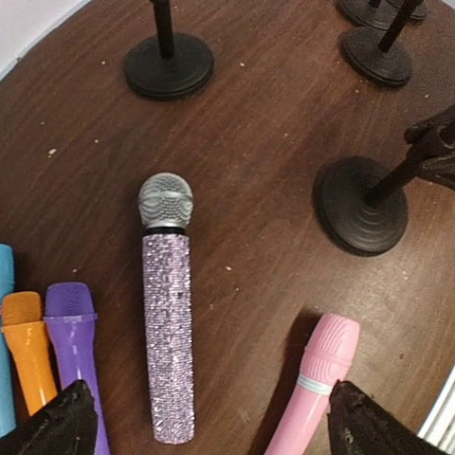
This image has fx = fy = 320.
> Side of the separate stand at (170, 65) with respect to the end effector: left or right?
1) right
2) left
2) left
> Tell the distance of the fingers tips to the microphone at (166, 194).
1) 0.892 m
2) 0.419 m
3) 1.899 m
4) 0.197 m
4) 0.197 m
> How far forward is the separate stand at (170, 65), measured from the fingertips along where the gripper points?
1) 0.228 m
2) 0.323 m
2) 0.323 m
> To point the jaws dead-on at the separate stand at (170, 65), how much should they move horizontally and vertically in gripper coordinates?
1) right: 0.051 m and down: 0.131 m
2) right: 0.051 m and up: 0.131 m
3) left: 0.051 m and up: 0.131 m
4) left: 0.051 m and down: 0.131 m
3) left: 0.051 m and up: 0.131 m
